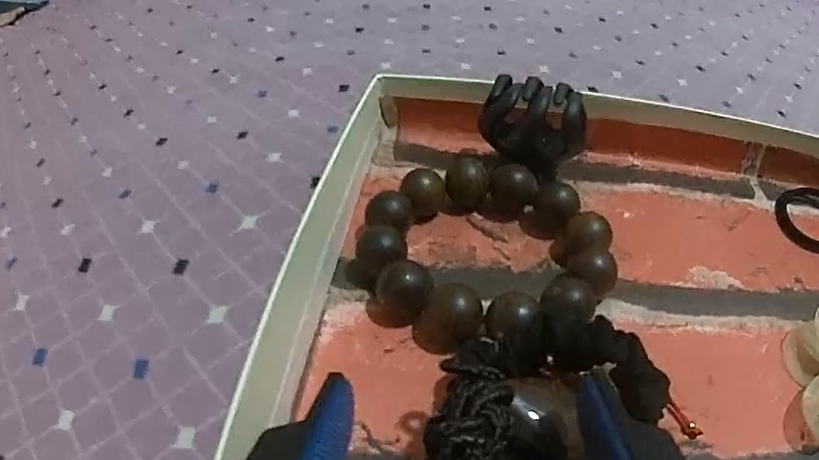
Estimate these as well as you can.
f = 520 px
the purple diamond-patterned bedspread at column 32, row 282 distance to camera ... 0.180 m
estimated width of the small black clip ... 0.048 m
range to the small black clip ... 0.217 m
